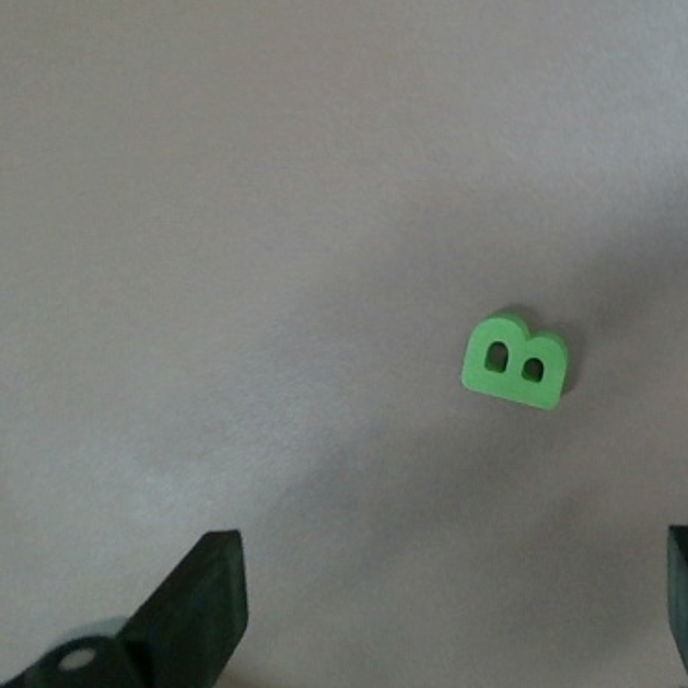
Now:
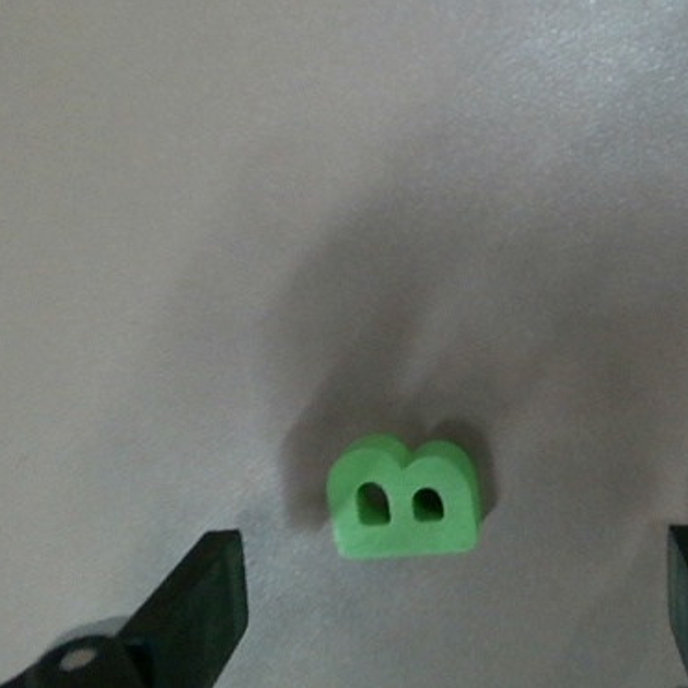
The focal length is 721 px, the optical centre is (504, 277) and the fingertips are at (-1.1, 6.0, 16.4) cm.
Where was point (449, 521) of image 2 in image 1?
[544, 384]
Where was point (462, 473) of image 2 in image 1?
[562, 357]
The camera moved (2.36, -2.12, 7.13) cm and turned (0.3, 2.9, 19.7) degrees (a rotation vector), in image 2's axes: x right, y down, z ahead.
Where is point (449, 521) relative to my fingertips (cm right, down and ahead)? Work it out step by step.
Same point in image 1: (544, 384)
Lens distortion: small
Without the rotation = (544, 384) rotated by (-0.3, -2.9, -19.7) degrees = (542, 374)
Disparity in y = 374 - 521 = -147 px
Pixels from centre = 374 - 277 = 97 px
Depth = (focal length * move down - pixels from centre * move ahead) / disparity = (721 * (-2.12) - 97 * 7.13) / (-147) = (-1528.52 - 691.61) / (-147) = -2220.13 / (-147) = 15.1 cm
Right of the camera = (x - centre x) * depth / focal length = (449 - 504) * 15.1 / 721 = -1.2 cm
Down from the camera = (y - centre y) * depth / focal length = (521 - 277) * 15.1 / 721 = 5.1 cm
From the fingertips = (right, down, depth) - fingertips = (-1.2, 5.1, 15.1) - (-1.1, 6.0, 16.4) = (-0.1, -0.9, -1.3) cm
Between the fingers? yes
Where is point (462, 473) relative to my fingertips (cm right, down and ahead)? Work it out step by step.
Same point in image 1: (562, 357)
Lens distortion: small
Without the rotation = (562, 357) rotated by (-0.3, -2.9, -19.7) degrees = (550, 342)
Disparity in y = 342 - 473 = -131 px
Pixels from centre = 342 - 277 = 65 px
Depth = (focal length * move down - pixels from centre * move ahead) / disparity = (721 * (-2.12) - 65 * 7.13) / (-131) = (-1528.52 - 463.45) / (-131) = -1991.97 / (-131) = 15.2 cm
Right of the camera = (x - centre x) * depth / focal length = (462 - 504) * 15.2 / 721 = -0.9 cm
Down from the camera = (y - centre y) * depth / focal length = (473 - 277) * 15.2 / 721 = 4.1 cm
From the fingertips = (right, down, depth) - fingertips = (-0.9, 4.1, 15.2) - (-1.1, 6.0, 16.4) = (0.2, -1.9, -1.2) cm
Between the fingers? no
